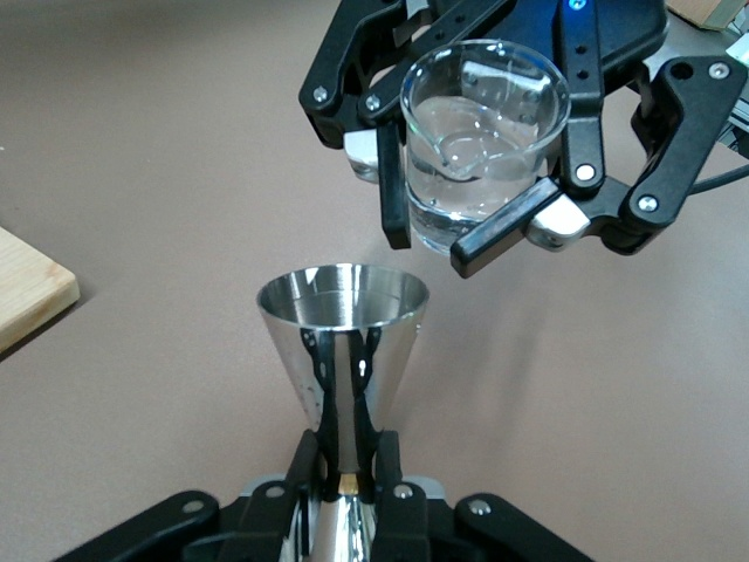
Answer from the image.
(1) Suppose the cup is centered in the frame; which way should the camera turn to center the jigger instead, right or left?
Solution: left
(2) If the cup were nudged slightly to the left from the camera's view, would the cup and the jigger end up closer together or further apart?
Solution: closer together
